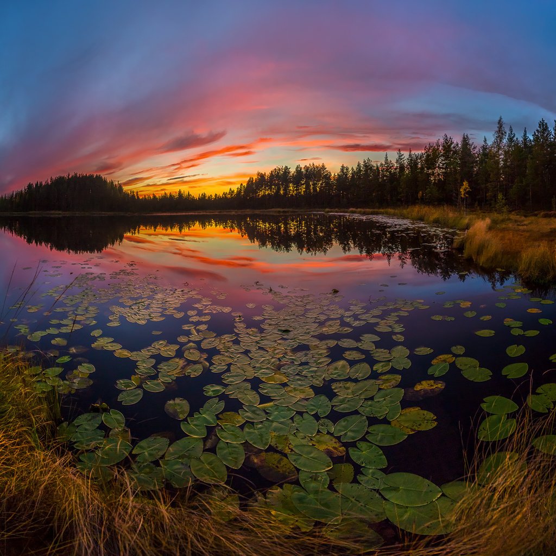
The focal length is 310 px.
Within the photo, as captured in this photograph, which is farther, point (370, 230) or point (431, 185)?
point (431, 185)

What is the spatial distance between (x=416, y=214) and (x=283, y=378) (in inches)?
1457

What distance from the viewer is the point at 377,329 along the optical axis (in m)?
5.60

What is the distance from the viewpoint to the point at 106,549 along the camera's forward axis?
1735mm

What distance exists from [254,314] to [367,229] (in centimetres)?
2229

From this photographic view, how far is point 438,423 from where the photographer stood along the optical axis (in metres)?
3.23

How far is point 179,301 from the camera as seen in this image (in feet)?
24.8

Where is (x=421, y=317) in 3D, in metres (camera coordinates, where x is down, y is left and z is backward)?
(0.81, -2.91, -6.27)

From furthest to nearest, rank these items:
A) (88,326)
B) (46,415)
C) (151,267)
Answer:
(151,267) → (88,326) → (46,415)

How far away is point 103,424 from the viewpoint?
3271mm

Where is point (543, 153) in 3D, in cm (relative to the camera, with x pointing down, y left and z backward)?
(-1970, -4221, -4916)

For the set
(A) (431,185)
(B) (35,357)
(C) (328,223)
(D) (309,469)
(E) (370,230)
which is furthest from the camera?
(A) (431,185)

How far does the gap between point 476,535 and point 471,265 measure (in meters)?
11.1

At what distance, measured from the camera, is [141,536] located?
1.78 metres

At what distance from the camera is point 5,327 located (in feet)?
20.0

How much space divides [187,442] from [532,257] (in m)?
10.5

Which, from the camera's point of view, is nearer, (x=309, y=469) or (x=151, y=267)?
(x=309, y=469)

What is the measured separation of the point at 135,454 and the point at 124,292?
6397 mm

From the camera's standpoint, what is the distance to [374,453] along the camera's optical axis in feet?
8.93

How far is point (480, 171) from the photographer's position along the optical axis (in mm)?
56719

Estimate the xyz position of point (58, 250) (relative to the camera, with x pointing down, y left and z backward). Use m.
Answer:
(-1.60, 12.52, -17.69)

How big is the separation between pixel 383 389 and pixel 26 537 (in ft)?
11.0

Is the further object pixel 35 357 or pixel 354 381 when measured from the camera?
pixel 35 357
